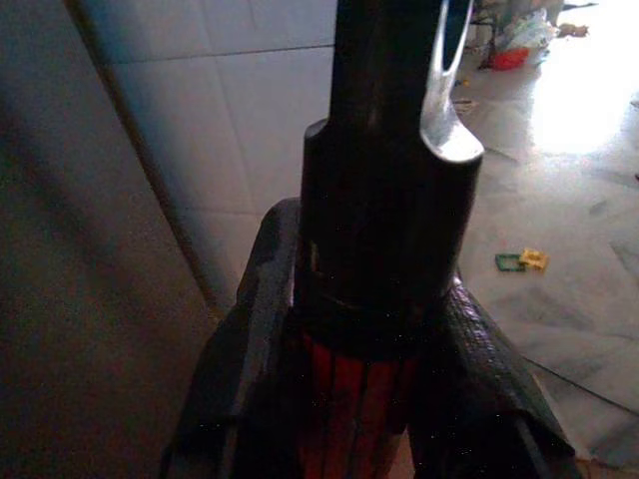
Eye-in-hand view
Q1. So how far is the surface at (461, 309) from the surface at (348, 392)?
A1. about 0.023 m

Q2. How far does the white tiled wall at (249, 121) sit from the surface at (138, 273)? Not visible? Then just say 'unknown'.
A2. about 0.242 m

